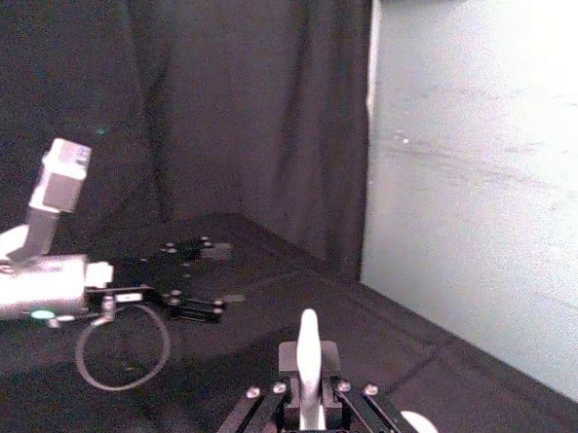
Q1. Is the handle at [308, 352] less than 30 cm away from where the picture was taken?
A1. Yes

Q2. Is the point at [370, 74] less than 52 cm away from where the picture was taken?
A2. No

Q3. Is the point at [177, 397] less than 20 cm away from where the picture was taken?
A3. No

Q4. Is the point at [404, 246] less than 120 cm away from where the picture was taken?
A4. Yes

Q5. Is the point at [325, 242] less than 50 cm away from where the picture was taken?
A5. No

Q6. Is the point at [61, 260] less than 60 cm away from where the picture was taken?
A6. Yes

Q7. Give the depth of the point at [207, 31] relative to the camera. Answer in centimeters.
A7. Approximately 77.1 cm

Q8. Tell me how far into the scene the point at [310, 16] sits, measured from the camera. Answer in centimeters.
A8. Approximately 82.0 cm

